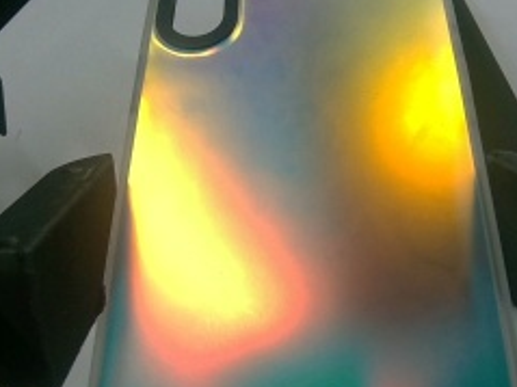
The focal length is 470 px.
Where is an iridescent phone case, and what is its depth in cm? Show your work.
Position in the image: (306, 212)
Edges: (126, 197), (487, 197)
Span in the image = 487 - 126 = 361 px
Physical span ≈ 6.4 cm
Depth = focal length * physical span / span in the image = 470 * 6.4 / 361 = 8.3 cm
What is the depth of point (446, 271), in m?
0.076
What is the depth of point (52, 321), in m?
0.071
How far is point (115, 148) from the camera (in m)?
0.265
